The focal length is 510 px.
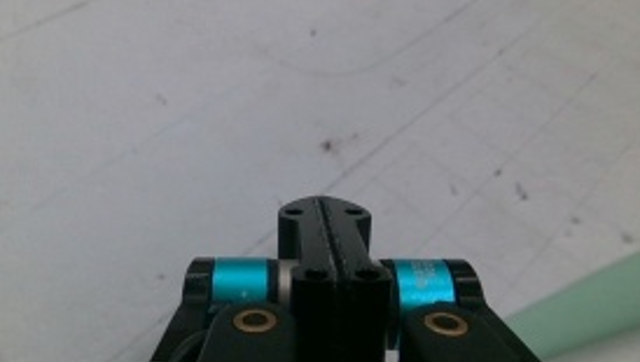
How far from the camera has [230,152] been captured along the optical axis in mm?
155

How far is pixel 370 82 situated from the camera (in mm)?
183

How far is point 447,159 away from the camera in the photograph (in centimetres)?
16.4

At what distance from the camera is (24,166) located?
5.60 inches

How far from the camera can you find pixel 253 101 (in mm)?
171

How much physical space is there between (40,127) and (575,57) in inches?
7.63

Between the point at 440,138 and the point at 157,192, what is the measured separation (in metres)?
0.091

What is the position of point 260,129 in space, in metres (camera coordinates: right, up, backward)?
(-0.019, 0.016, -0.163)

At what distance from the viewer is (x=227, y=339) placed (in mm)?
64

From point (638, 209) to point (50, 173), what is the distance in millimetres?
175

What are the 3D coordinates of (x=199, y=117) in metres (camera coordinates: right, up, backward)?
(-0.039, 0.020, -0.163)

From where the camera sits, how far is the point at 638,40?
0.217 metres

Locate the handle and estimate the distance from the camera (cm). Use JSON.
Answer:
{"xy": [638, 286], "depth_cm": 14.1}

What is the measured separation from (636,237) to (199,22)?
16.3 centimetres

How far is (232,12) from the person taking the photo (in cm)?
20.2

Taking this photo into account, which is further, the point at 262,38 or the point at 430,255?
the point at 262,38

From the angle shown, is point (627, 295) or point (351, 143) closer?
point (627, 295)

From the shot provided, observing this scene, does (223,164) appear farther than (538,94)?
No
